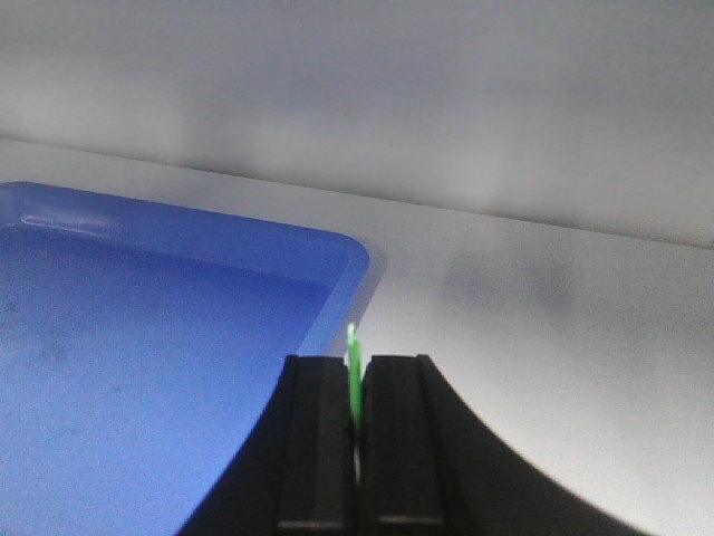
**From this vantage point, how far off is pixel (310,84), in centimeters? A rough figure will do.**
49 cm.

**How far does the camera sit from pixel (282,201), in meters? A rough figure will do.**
It's 0.50 m away.

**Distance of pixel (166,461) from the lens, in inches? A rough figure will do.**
Maybe 10 in.

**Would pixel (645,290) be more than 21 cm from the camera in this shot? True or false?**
true

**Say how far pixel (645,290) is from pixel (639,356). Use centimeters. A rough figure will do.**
Roughly 8 cm in a straight line.

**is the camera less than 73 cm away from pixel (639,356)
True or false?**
true

